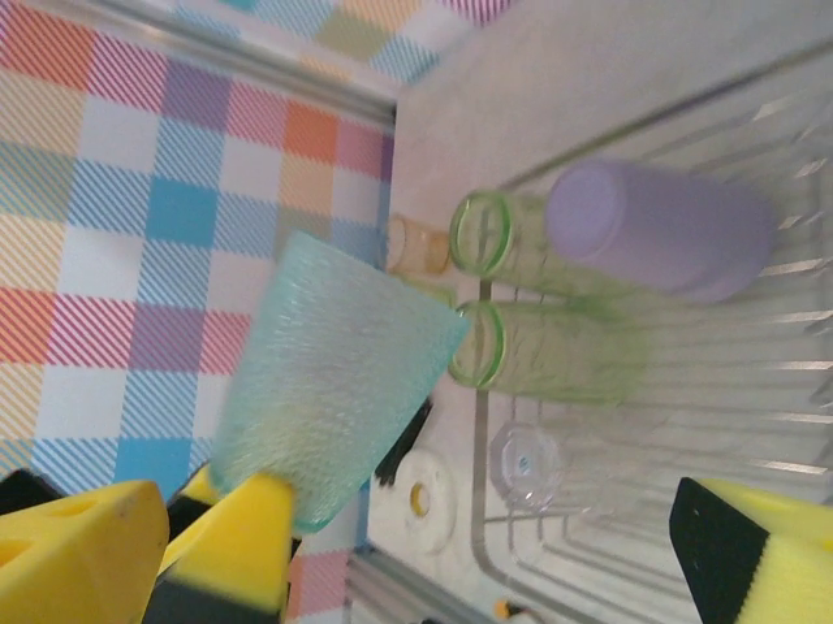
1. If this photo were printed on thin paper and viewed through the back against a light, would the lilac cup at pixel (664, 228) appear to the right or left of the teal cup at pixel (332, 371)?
Left
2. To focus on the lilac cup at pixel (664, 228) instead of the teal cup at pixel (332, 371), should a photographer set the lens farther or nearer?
Farther
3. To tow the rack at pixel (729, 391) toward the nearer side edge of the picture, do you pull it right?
Yes
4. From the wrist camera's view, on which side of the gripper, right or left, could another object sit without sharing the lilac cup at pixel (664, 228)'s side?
Left
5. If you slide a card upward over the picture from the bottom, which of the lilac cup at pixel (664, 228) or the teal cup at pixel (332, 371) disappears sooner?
The teal cup
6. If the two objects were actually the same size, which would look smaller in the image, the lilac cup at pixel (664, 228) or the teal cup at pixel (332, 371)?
The lilac cup
